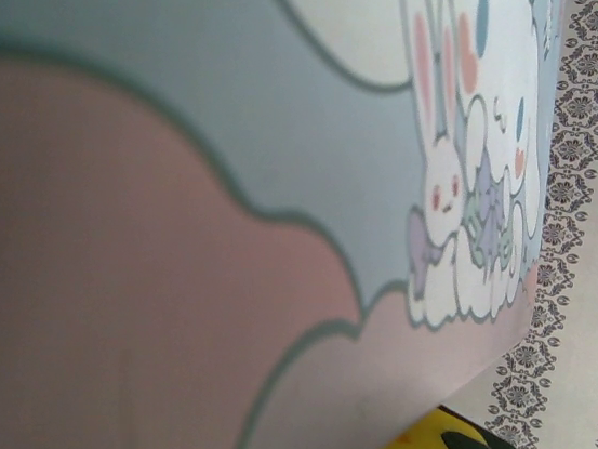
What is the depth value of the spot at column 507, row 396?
Its depth is about 621 millimetres.

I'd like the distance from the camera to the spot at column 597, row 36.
Depth: 598 millimetres.

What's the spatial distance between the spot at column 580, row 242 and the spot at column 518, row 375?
207 millimetres or so.

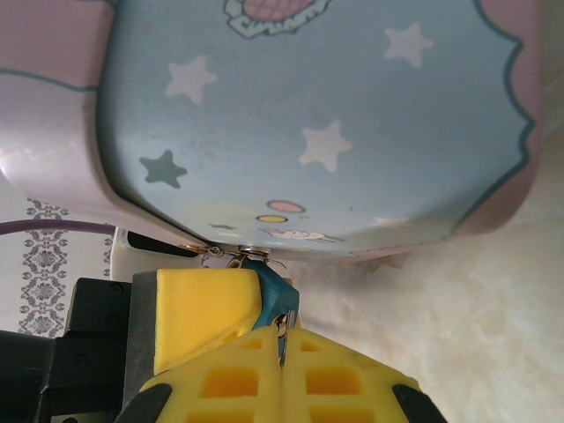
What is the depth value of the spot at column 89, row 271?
Its depth is about 660 millimetres.

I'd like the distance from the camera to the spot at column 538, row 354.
Depth: 110 millimetres.

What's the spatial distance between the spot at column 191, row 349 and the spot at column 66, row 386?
71 millimetres or so.

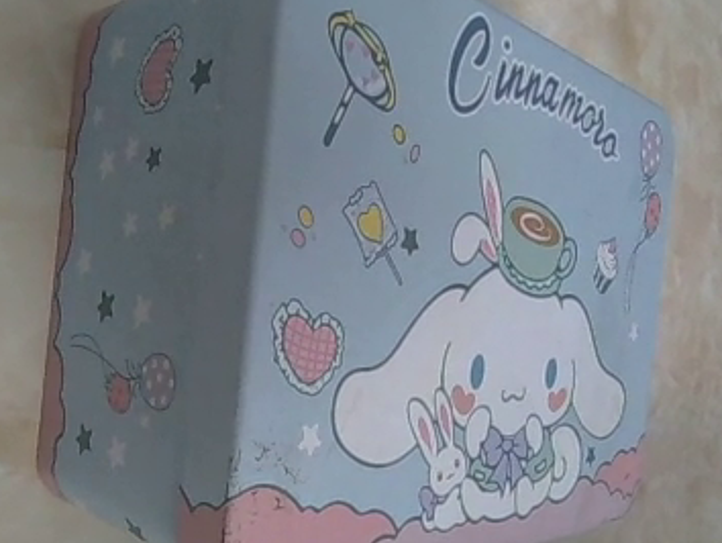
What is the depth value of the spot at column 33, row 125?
Its depth is about 182 millimetres.

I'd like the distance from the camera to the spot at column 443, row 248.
Depth: 177 millimetres.

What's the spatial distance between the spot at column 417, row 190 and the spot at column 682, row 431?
385 millimetres or so.

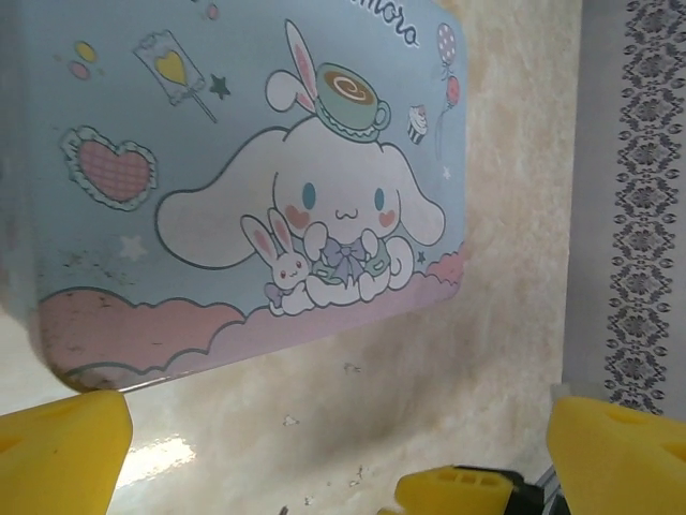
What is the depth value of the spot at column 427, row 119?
Its depth is about 175 millimetres.

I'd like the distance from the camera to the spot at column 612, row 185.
Depth: 600 millimetres.

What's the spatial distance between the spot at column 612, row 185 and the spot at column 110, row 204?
685 millimetres or so.

